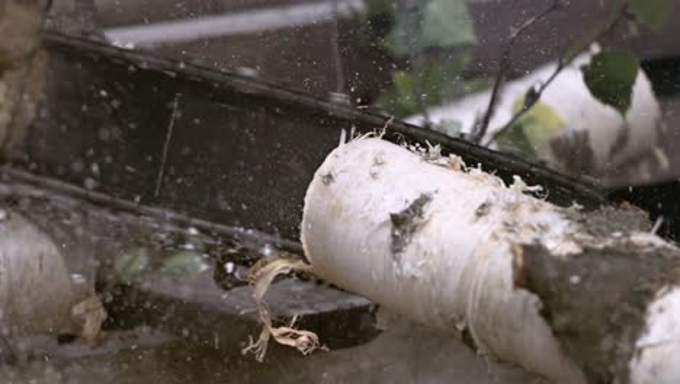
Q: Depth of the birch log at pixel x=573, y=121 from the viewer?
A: 135.5 centimetres
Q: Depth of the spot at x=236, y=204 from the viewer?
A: 126.8 centimetres
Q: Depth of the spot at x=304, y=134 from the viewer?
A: 125.2 centimetres
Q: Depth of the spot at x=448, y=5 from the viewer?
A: 138.8 centimetres
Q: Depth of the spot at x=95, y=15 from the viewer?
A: 133.9 centimetres
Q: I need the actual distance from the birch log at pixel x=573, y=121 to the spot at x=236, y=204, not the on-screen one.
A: 32.2 centimetres
